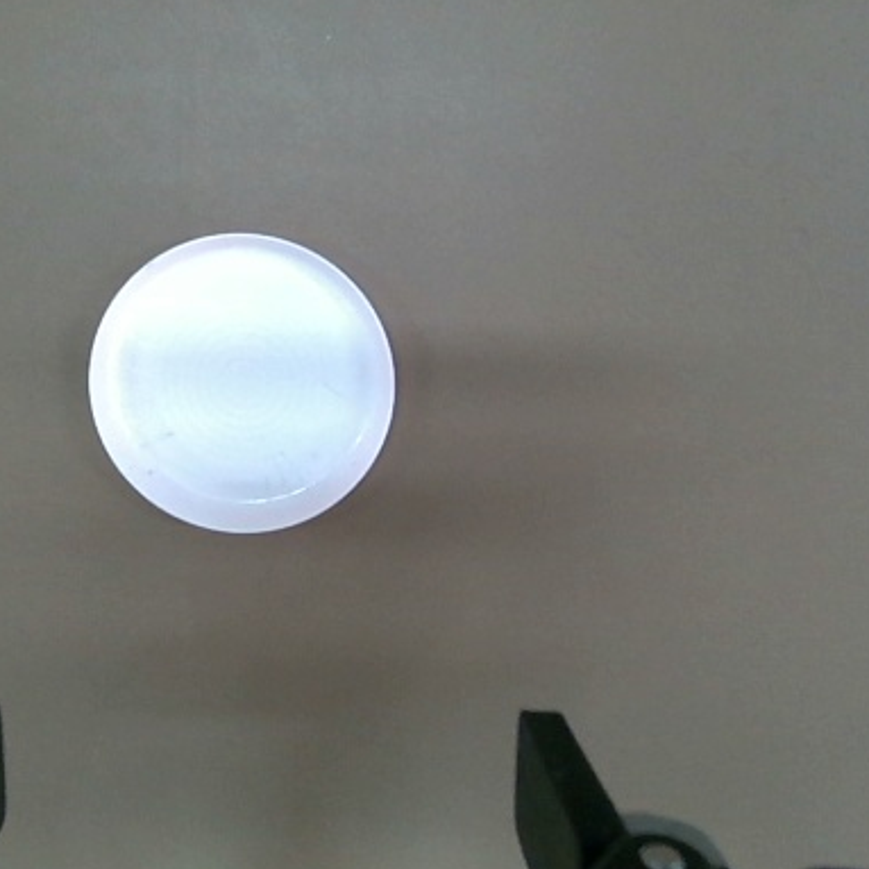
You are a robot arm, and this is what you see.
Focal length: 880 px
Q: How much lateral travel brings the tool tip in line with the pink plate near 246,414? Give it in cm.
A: left 3.6
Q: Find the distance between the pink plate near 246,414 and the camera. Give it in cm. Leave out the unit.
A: 55.6
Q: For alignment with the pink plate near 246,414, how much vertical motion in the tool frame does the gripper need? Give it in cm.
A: up 1.3
